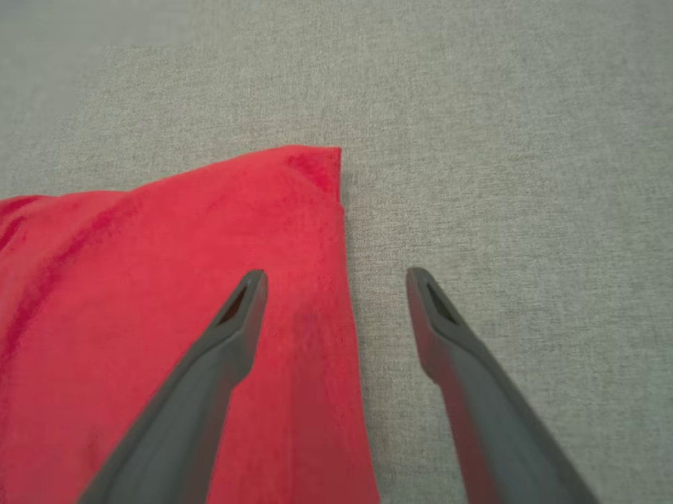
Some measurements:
From the lens, the red cloth seen at (155, 316) is about 16.4 centimetres away.
The range from the camera to the spot at pixel (442, 195) is 17.0 centimetres.
The estimated distance from the red cloth seen at (155, 316) to the spot at pixel (435, 344) is 13.8 centimetres.
The camera is separated from the spot at pixel (521, 85) by 18.4 centimetres.
The spot at pixel (64, 346) sits 16.5 centimetres from the camera.
From the look of it, the spot at pixel (435, 344) is 8.3 centimetres from the camera.
Seen from the camera, the spot at pixel (493, 187) lies at a depth of 16.8 centimetres.
